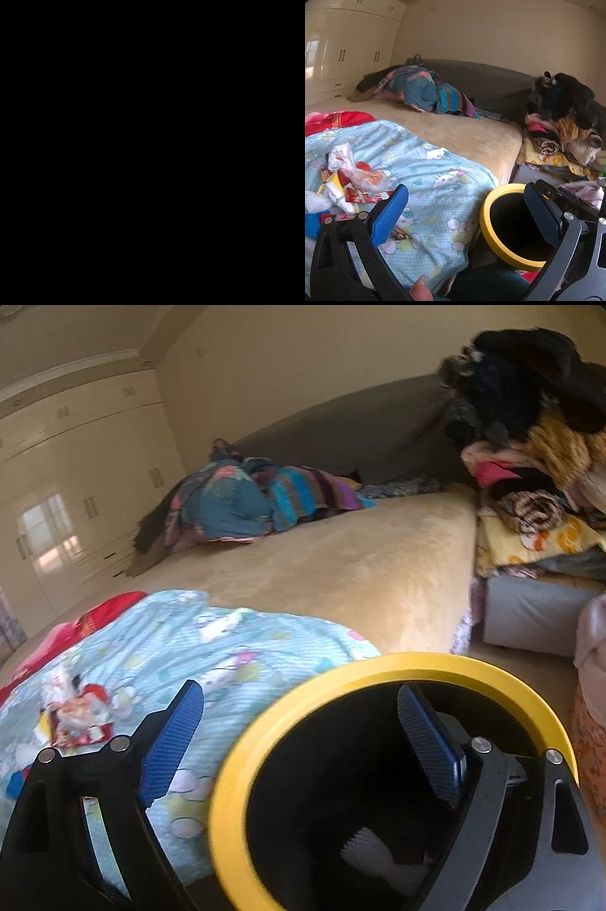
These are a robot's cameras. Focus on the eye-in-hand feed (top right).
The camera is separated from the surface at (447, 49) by 182.4 centimetres.
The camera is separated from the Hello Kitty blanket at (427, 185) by 35.7 centimetres.
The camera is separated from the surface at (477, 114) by 124.3 centimetres.
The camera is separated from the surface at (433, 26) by 178.6 centimetres.
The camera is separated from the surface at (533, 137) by 98.7 centimetres.
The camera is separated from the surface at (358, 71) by 192.8 centimetres.
